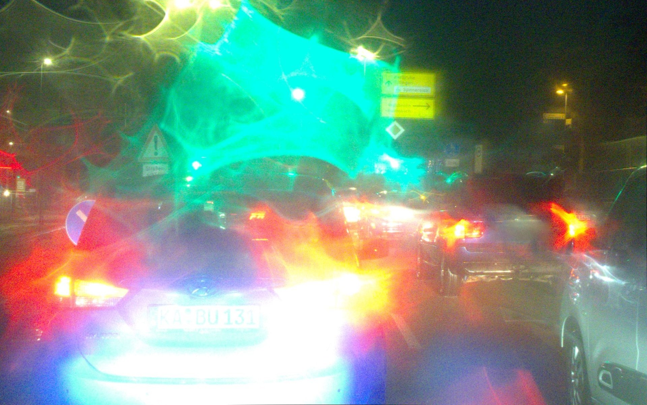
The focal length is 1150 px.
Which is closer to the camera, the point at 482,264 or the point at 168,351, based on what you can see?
the point at 168,351

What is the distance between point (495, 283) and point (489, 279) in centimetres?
13

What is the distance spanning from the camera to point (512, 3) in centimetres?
4758

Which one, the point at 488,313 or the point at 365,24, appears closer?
the point at 488,313

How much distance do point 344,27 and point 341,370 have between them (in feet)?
143

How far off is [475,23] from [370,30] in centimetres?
436

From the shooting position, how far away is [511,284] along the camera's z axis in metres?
15.2

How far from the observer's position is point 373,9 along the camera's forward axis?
48.0 metres

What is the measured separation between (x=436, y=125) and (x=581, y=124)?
24.1 ft

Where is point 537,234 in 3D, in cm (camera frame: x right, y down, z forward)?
(284, 46, 1516)

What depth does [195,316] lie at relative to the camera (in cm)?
528

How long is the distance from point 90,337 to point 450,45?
43825 millimetres

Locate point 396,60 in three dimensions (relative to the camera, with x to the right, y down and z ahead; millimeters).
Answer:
(3120, -5707, 48218)

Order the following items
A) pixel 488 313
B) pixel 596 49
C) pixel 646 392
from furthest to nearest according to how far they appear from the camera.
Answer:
pixel 596 49
pixel 488 313
pixel 646 392

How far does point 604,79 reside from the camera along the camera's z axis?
4582cm

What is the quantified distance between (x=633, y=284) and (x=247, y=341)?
2235 millimetres

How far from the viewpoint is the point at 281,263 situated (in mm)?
5309

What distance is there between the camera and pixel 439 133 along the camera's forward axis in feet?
159

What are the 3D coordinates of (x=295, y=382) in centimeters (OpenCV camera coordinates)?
(-12, 83, 525)

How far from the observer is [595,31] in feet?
153

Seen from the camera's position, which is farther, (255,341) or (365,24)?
(365,24)

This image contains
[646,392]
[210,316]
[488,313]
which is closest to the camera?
[210,316]

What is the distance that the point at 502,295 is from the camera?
15.1 meters
